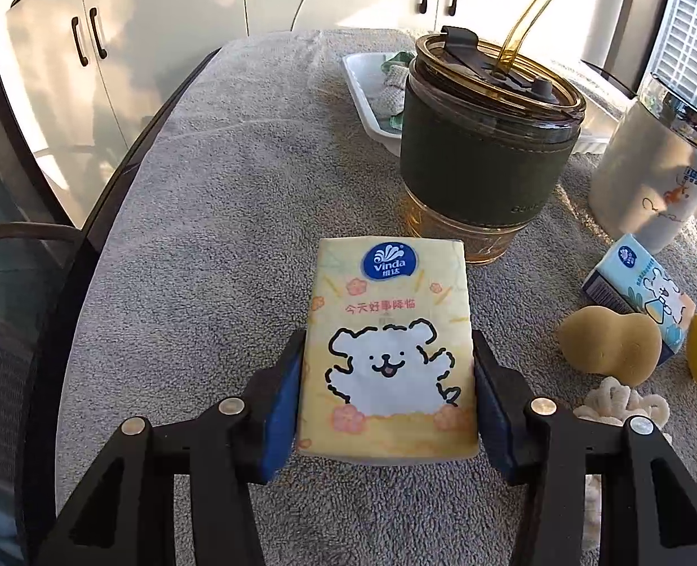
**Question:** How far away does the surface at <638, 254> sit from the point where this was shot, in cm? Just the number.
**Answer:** 16.0

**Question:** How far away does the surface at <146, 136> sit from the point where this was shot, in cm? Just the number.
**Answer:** 31.0

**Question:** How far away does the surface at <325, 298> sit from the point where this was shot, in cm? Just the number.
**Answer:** 11.0

